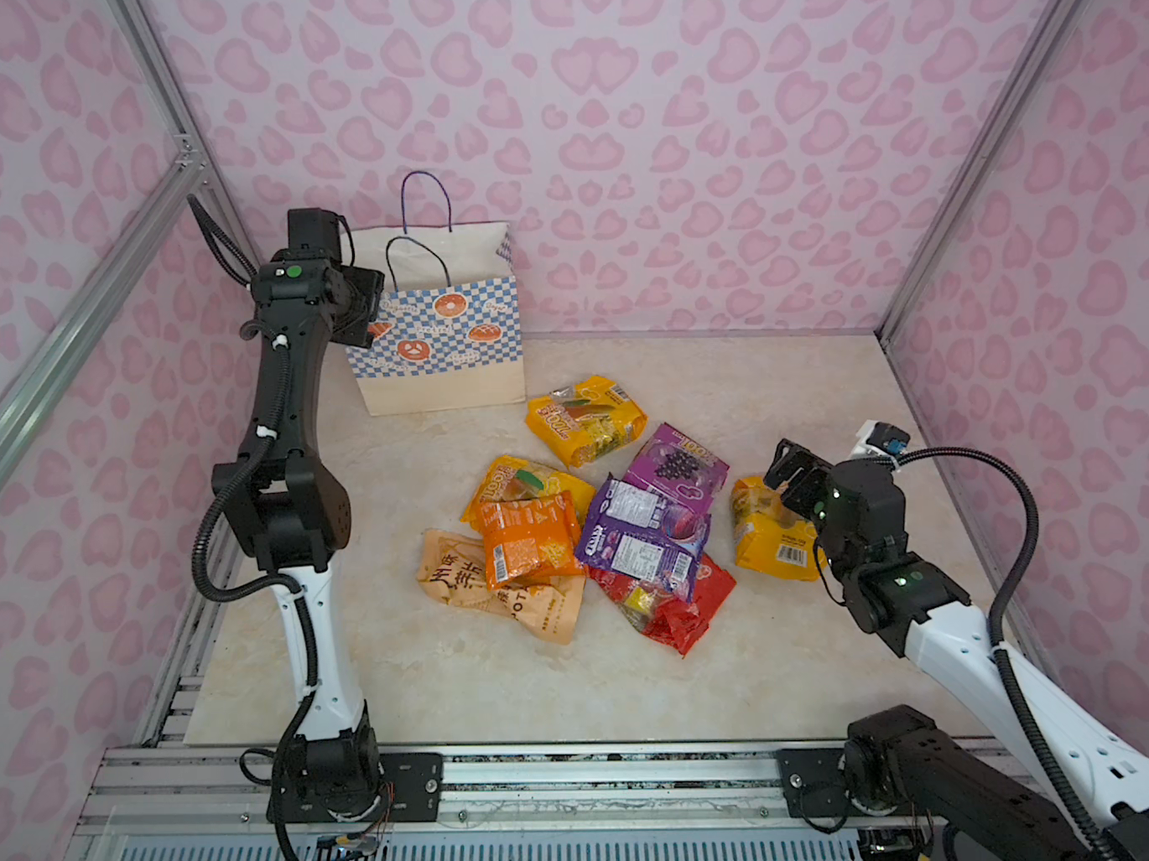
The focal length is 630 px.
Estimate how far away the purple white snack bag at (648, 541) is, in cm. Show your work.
Physical size: about 12.9 cm
Edges: (630, 583), (665, 499)
Size in pixels = sqrt((665 - 630)^2 + (583 - 499)^2) = 91 px
Depth = focal length * physical size / size in pixels = 630 * 12.9 / 91 = 89.3 cm
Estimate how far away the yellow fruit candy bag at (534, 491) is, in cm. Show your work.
Physical size: about 18.3 cm
Edges: (475, 491), (594, 491)
Size in pixels = 594 - 475 = 119 px
Depth = focal length * physical size / size in pixels = 630 * 18.3 / 119 = 96.9 cm
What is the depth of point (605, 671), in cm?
83.9
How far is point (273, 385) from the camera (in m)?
0.598
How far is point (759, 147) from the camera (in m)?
0.980
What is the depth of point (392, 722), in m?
0.799
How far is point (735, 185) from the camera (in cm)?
102.5
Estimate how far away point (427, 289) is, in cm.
90.8
